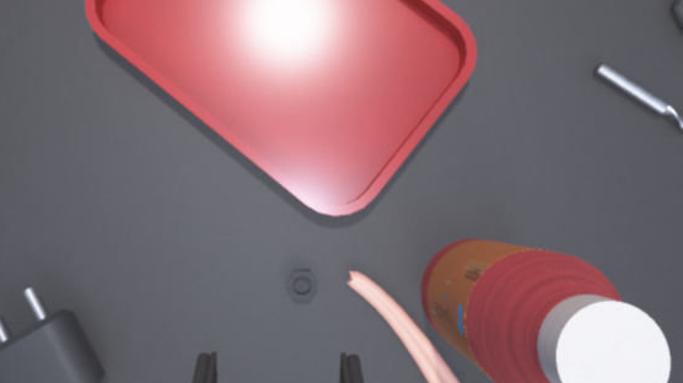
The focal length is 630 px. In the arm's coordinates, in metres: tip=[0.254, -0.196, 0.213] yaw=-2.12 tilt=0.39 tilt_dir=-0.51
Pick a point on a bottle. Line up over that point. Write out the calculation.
Bottle: at (546, 328)
Where the gripper would land: (284, 299)
Offset right in the image ≈ 0.075 m
Offset up in the image ≈ 0.010 m (measured parallel to the ground, though from here the point appears below the landing spot)
Image right, in the arm's axes = (cos(yaw), sin(yaw)) = (cos(-2.12), sin(-2.12)) = (-0.522, -0.853)
Image up, in the arm's axes = (-sin(yaw), cos(yaw)) = (0.853, -0.522)
Move = offset right · image right + offset up · image up = 0.075 · (-0.522, -0.853) + 0.010 · (0.853, -0.522) = (-0.031, -0.069) m
Target = tip + move = (0.254, -0.196) + (-0.031, -0.069) = (0.223, -0.265) m
Distance to move = √((-0.031)² + (-0.069)²) = 0.076 m
Lined up already (within 0.02 m)? 0.076 ≥ 0.02, so no
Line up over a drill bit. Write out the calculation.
Drill bit: at (636, 92)
Where the gripper would land: (284, 299)
Offset right in the image ≈ 0.165 m
Offset up in the image ≈ 0.098 m
Image right, in the arm's axes = (cos(yaw), sin(yaw)) = (cos(-2.12), sin(-2.12)) = (-0.522, -0.853)
Image up, in the arm's axes = (-sin(yaw), cos(yaw)) = (0.853, -0.522)
Move = offset right · image right + offset up · image up = 0.165 · (-0.522, -0.853) + 0.098 · (0.853, -0.522) = (-0.003, -0.192) m
Target = tip + move = (0.254, -0.196) + (-0.003, -0.192) = (0.251, -0.388) m
Distance to move = √((-0.003)² + (-0.192)²) = 0.192 m
Lined up already (within 0.02 m)? 0.192 ≥ 0.02, so no
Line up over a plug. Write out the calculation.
Plug: at (41, 365)
Where the gripper would land: (284, 299)
Offset right in the image ≈ -0.102 m
Offset up in the image ≈ -0.025 m
Image right, in the arm's axes = (cos(yaw), sin(yaw)) = (cos(-2.12), sin(-2.12)) = (-0.522, -0.853)
Image up, in the arm's axes = (-sin(yaw), cos(yaw)) = (0.853, -0.522)
Move = offset right · image right + offset up · image up = -0.102 · (-0.522, -0.853) + (-0.025) · (0.853, -0.522) = (0.032, 0.100) m
Target = tip + move = (0.254, -0.196) + (0.032, 0.100) = (0.286, -0.096) m
Distance to move = √(0.032² + 0.100²) = 0.105 m
Lined up already (within 0.02 m)? 0.105 ≥ 0.02, so no
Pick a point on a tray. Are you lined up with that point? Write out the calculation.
Tray: at (281, 31)
Where the gripper would land: (284, 299)
Offset right in the image ≈ -0.003 m
Offset up in the image ≈ 0.127 m
Image right, in the arm's axes = (cos(yaw), sin(yaw)) = (cos(-2.12), sin(-2.12)) = (-0.522, -0.853)
Image up, in the arm's axes = (-sin(yaw), cos(yaw)) = (0.853, -0.522)
Move = offset right · image right + offset up · image up = -0.003 · (-0.522, -0.853) + 0.127 · (0.853, -0.522) = (0.110, -0.064) m
Target = tip + move = (0.254, -0.196) + (0.110, -0.064) = (0.364, -0.260) m
Distance to move = √(0.110² + (-0.064)²) = 0.127 m
Lined up (within 0.02 m)? 0.127 ≥ 0.02, so no
